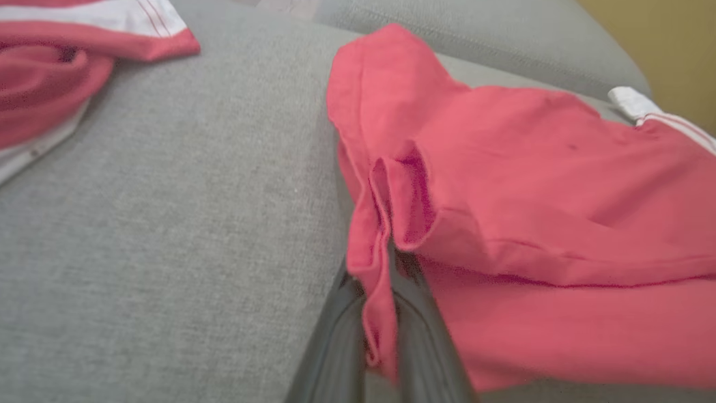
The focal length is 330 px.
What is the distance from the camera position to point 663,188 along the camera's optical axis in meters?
0.185

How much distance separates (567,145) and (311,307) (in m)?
0.187

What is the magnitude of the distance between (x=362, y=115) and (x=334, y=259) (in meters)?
0.070

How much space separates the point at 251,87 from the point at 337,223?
0.103 meters

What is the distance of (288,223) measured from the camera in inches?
5.27

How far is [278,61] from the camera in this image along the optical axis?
216mm

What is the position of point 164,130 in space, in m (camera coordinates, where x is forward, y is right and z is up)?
(0.155, -0.087, 0.032)

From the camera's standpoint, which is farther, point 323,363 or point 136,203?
point 136,203

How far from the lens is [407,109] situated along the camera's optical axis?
0.171 m

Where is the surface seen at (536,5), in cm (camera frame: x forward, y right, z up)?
(52.2, 29.0, 31.9)

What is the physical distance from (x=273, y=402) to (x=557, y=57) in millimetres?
549

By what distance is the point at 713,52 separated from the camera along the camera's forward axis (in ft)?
1.515

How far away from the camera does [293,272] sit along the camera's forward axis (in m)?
0.121

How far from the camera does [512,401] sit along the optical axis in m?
0.105

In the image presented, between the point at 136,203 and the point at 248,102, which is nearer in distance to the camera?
the point at 136,203

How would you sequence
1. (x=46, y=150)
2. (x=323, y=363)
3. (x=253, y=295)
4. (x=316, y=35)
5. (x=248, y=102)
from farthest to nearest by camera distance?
(x=316, y=35)
(x=248, y=102)
(x=46, y=150)
(x=253, y=295)
(x=323, y=363)

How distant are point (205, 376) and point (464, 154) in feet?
0.475

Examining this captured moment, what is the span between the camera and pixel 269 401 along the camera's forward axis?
9.5cm

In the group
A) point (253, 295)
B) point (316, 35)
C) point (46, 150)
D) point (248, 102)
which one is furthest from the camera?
point (316, 35)

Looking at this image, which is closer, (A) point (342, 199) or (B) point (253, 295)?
(B) point (253, 295)

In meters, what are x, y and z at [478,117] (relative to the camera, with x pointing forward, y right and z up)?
(0.197, 0.072, 0.050)

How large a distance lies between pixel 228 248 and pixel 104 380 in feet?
0.165

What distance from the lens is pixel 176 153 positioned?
0.147 m
